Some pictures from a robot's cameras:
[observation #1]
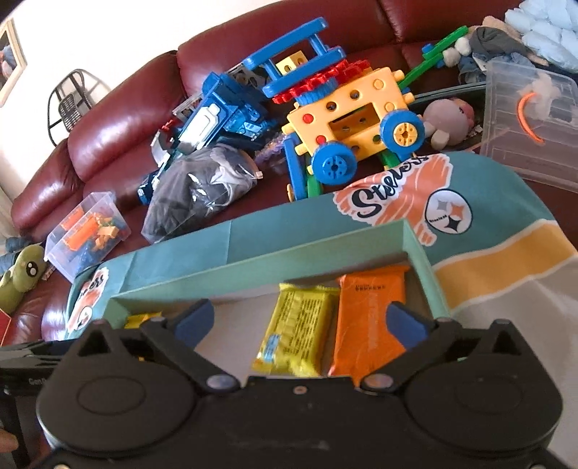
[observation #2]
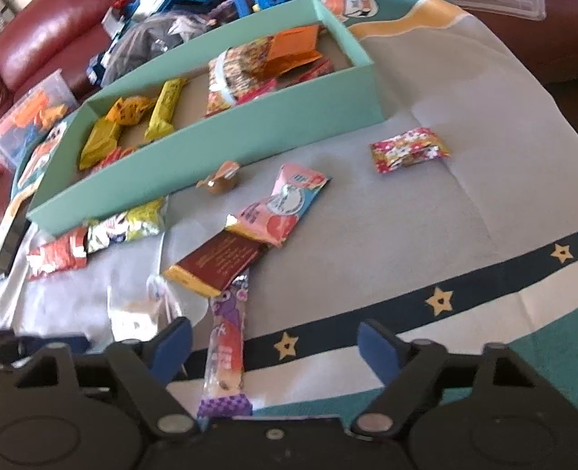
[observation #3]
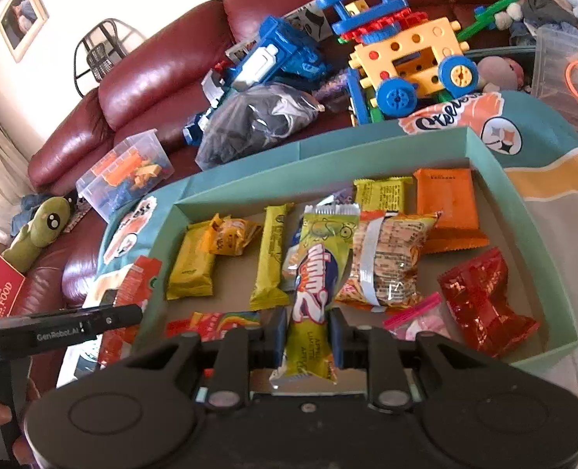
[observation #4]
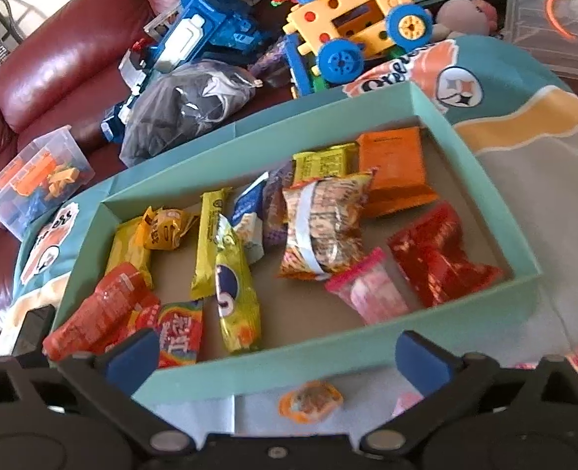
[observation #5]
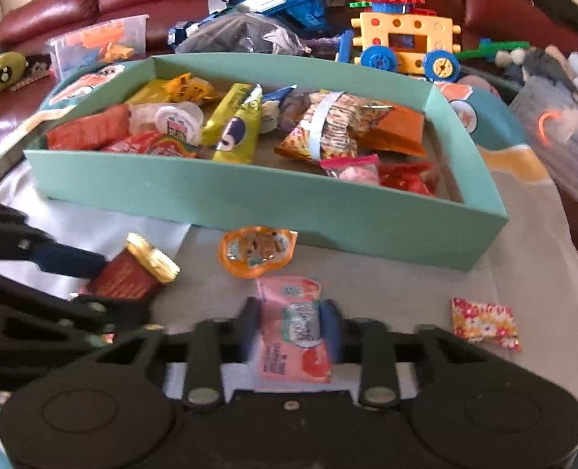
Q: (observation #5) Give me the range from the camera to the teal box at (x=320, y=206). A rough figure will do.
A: Around 0.17 m.
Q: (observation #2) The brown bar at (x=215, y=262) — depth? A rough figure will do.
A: 0.22 m or so.
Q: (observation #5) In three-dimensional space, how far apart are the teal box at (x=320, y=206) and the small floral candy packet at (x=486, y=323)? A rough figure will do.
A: It comes to 0.13 m.
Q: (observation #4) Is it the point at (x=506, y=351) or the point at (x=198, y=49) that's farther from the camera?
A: The point at (x=198, y=49) is farther.
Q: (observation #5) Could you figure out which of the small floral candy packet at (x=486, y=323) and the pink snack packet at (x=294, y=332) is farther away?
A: My answer is the small floral candy packet.
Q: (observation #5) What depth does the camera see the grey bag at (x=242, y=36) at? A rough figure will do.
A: Depth: 0.53 m.
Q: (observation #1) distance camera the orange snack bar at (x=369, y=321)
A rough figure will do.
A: I'd estimate 0.20 m.
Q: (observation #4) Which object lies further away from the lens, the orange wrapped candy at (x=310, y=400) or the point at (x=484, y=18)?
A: The point at (x=484, y=18), it's more distant.
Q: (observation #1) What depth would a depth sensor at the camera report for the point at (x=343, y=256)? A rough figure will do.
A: Roughly 0.25 m.
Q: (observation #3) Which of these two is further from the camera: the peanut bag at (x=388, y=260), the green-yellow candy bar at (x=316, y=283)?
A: The peanut bag is the more distant one.
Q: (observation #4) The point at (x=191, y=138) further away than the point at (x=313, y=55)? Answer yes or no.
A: yes
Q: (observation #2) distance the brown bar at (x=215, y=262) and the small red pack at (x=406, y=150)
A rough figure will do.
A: Straight line: 0.15 m.
